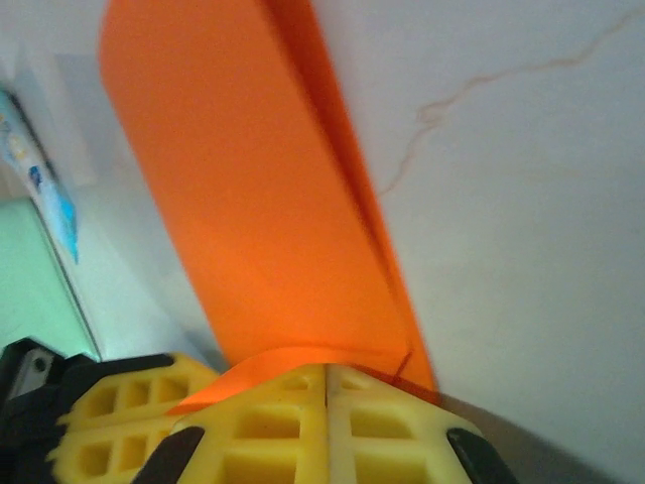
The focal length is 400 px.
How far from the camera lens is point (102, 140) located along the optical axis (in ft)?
0.625

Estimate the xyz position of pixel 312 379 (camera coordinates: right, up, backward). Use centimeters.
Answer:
(-0.2, -2.8, -8.1)

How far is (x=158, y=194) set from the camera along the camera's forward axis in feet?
0.501

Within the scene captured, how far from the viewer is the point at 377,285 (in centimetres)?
8.2

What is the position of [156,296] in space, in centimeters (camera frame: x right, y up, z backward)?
(-8.5, -2.8, -20.5)

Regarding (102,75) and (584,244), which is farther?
(102,75)

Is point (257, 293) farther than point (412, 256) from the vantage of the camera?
Yes

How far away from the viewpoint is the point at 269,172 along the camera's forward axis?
96 millimetres

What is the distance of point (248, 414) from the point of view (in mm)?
71

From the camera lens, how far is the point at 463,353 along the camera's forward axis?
0.073 m

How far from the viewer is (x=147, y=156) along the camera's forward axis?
0.149 meters

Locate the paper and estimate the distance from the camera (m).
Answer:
[263,223], 0.106 m

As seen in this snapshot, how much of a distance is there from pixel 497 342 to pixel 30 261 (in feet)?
1.548

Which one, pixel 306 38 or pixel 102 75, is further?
pixel 102 75

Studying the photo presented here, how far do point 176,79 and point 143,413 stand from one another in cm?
10.9

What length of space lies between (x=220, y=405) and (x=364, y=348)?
36 mm

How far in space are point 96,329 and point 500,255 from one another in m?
0.420

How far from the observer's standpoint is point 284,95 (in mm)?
84
